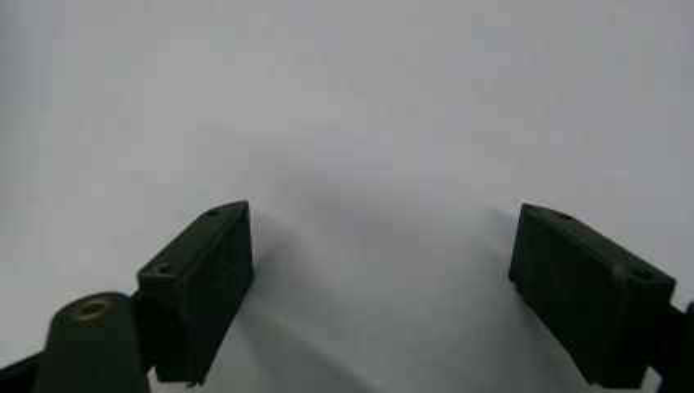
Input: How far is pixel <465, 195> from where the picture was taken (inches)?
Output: 4.6
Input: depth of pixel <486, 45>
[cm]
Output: 15.3
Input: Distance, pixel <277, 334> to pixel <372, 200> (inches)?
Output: 1.9
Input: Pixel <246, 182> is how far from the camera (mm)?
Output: 119
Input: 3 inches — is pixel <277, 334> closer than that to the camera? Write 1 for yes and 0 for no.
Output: 0
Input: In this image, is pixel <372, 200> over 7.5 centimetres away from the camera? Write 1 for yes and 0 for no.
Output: 1
